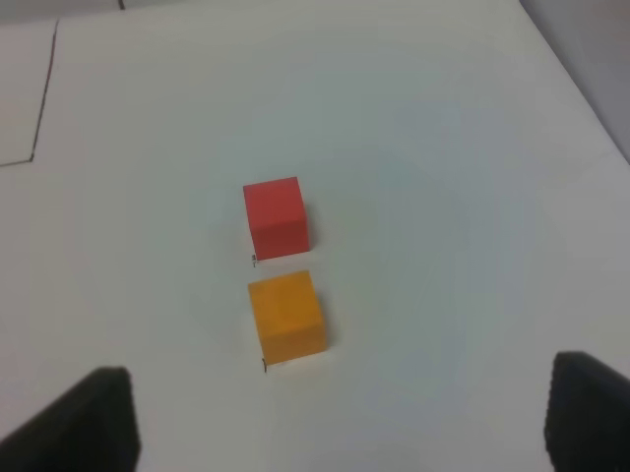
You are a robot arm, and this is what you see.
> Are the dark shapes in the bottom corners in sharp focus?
No, they look blurry and soft-edged.
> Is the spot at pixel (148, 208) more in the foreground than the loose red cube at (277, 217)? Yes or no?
no
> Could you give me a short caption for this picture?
Two colourful blocks awaiting a gripper
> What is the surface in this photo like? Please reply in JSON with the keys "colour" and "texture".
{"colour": "pale grey", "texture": "smooth and plain"}
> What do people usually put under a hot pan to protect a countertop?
A trivet
